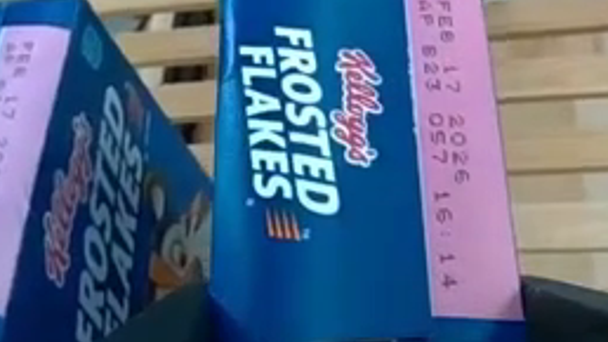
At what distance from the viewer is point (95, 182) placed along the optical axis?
0.468 ft

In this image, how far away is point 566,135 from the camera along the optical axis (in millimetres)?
251

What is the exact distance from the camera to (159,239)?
170 mm

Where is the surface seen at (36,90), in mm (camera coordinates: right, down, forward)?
(-47, -14, 132)

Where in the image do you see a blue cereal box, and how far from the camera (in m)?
(366, 201), 0.099 m

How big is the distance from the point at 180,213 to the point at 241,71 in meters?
0.08

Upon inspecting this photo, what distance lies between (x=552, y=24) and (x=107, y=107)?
0.590 ft

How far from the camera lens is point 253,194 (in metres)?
0.10

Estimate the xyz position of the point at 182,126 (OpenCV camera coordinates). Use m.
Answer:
(-0.045, -0.016, 0.281)

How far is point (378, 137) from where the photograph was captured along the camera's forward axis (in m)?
0.10

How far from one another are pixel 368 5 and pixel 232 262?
4.4 cm

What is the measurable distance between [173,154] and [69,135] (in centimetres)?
4.8

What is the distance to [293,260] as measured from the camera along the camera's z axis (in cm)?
9.5

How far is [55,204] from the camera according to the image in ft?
0.42

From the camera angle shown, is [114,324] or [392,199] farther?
[114,324]

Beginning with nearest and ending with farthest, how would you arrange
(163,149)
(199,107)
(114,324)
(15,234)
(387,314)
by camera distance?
(387,314)
(15,234)
(114,324)
(163,149)
(199,107)

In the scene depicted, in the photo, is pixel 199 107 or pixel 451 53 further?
pixel 199 107

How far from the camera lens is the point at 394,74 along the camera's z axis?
0.11m
